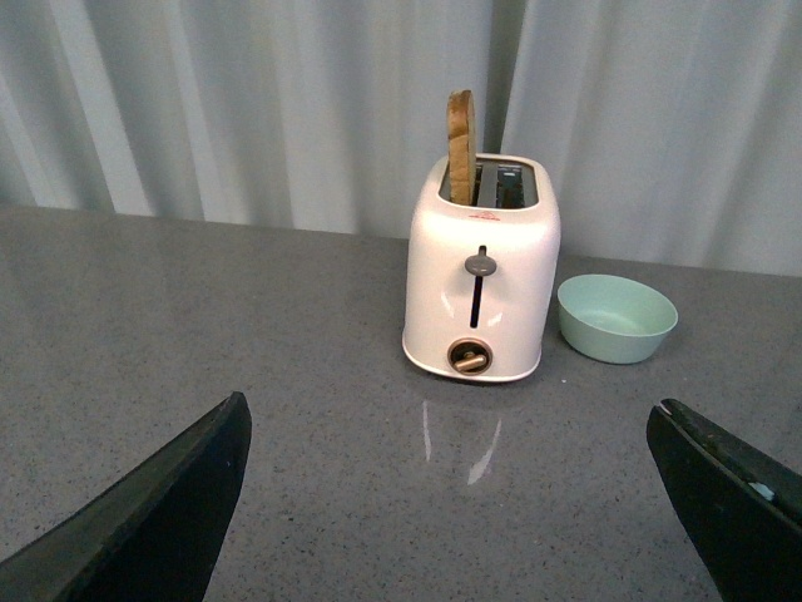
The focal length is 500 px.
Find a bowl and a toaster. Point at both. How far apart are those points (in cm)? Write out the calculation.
Bowl: pixel (617, 317), depth ≈ 57.5 cm
Toaster: pixel (483, 289), depth ≈ 39.9 cm
Gap across the image ≈ 18.6 cm
Depth gap = 57.5 - 39.9 = 17.6 cm
Distance = √(gap across the image² + depth gap²) = √(18.6² + 17.6²) = 25.6 cm
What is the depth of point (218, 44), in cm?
64.5
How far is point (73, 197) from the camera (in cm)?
83.3
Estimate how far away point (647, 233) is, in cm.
69.2
